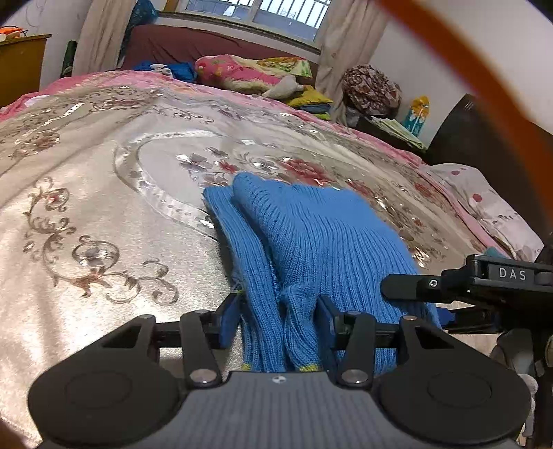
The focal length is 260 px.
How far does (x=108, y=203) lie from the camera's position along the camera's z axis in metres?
0.198

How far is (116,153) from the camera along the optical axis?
26.5 cm

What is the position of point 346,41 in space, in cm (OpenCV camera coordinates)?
(56.4, -164.5, 161.4)

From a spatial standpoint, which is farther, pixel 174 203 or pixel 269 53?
pixel 269 53

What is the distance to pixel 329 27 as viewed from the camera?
1.563 metres

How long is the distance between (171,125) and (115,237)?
1.004 ft

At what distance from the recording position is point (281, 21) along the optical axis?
1.701 meters

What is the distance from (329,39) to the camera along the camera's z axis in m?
1.601

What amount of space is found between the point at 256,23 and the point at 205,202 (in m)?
2.246

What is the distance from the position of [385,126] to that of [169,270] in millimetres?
1765

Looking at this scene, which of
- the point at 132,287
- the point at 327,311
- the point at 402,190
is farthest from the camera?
the point at 402,190

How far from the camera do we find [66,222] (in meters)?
0.162

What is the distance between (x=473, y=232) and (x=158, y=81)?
4.213 feet

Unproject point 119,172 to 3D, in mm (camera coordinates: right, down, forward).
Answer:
(-177, -75, 239)

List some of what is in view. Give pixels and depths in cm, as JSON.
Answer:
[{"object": "pink patterned cloth", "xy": [484, 207], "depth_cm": 71.2}, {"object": "blue ribbed knit garment", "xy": [321, 241], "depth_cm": 18.9}, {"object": "shiny floral bedspread", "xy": [103, 193], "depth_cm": 20.6}]

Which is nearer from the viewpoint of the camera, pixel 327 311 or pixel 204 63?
pixel 327 311

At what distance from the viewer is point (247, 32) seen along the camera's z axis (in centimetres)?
159.6

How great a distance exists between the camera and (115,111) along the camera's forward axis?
404mm
